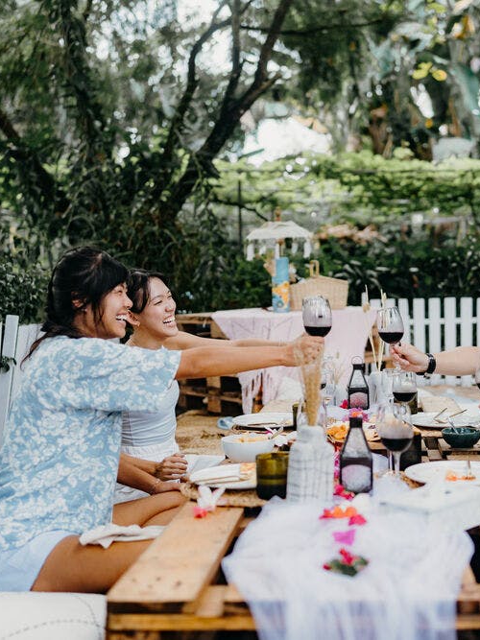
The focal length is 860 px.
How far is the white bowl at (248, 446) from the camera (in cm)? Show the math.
Edge pixels: (222, 447), (275, 443)
Real size ≈ 15.5 cm
Apparent size = √((275 − 222)² + (447 − 443)²) = 53 px
Distance = focal length × real size ÷ apparent size = 860 × 15.5 ÷ 53 = 251.5 cm
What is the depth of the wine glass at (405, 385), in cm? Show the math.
Edge pixels: (404, 371), (404, 403)
Real size ≈ 10.8 cm
Apparent size = 403 − 371 = 32 px
Distance = focal length × real size ÷ apparent size = 860 × 10.8 ÷ 32 = 290.2 cm
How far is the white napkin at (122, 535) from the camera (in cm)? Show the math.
Edge pixels: (79, 542), (165, 526)
Real size ≈ 21.8 cm
Apparent size = √((165 − 79)² + (542 − 526)²) = 87 px
Distance = focal length × real size ÷ apparent size = 860 × 21.8 ÷ 87 = 215.5 cm
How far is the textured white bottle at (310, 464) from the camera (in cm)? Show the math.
Edge pixels: (312, 425), (310, 503)
Real size ≈ 17.7 cm
Apparent size = √((312 − 310)² + (503 − 425)²) = 78 px
Distance = focal length × real size ÷ apparent size = 860 × 17.7 ÷ 78 = 195.2 cm
